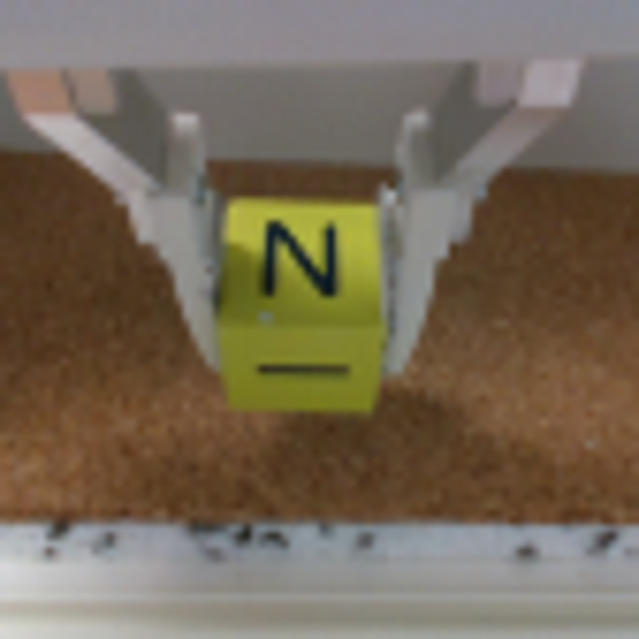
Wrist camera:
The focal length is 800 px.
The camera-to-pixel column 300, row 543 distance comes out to 18.6 centimeters.
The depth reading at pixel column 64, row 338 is 25.1 centimeters.
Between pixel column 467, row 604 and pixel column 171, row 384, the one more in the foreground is pixel column 467, row 604.
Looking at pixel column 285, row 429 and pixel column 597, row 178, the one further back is pixel column 597, row 178.
